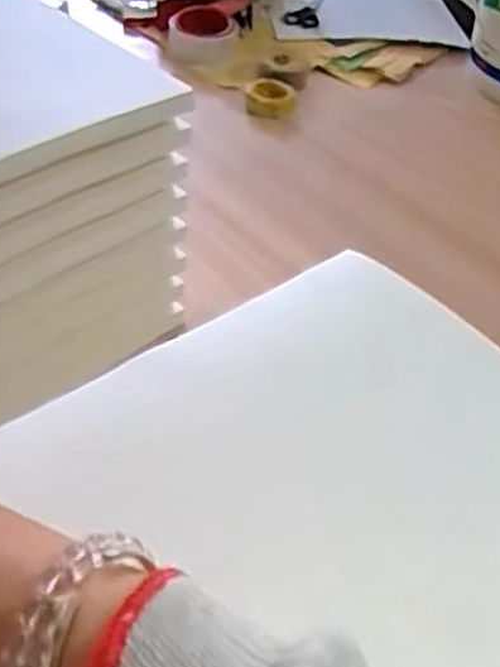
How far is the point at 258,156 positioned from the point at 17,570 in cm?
73.6

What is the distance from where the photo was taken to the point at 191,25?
1151mm

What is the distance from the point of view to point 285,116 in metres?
1.010

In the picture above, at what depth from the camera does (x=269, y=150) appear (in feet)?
3.200

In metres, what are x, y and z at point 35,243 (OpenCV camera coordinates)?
(-0.152, -0.066, 0.595)

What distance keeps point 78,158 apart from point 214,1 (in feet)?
2.163

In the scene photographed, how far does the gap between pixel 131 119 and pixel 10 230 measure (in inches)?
4.52

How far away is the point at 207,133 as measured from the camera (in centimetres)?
95.8

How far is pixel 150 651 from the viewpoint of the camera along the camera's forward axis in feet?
0.867

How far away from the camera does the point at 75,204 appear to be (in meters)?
0.600

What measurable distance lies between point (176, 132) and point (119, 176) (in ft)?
0.180

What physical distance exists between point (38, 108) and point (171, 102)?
11.6cm

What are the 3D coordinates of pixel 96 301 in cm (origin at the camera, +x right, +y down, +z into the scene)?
(-12.1, -2.8, 66.9)

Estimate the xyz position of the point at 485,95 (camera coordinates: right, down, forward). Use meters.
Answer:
(0.318, -0.321, 1.077)

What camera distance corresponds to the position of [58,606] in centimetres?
27.4

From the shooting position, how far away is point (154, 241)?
684 mm

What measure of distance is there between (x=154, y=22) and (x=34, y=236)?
68.6 centimetres

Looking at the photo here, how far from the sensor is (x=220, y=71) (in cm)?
113.2
